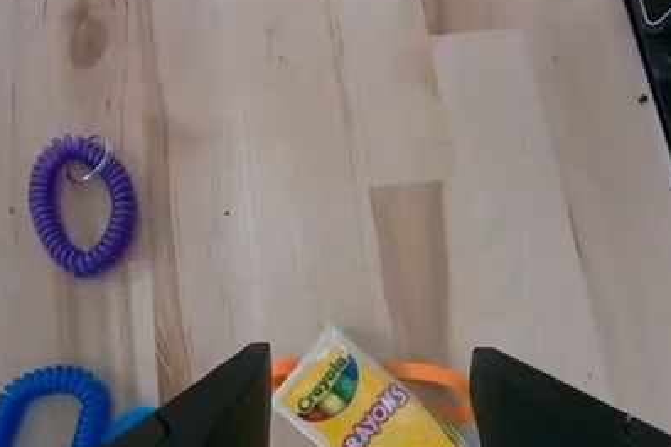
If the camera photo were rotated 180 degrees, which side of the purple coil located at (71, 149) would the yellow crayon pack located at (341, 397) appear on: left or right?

Left

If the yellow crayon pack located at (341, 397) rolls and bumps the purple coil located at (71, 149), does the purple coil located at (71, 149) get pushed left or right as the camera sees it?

Left

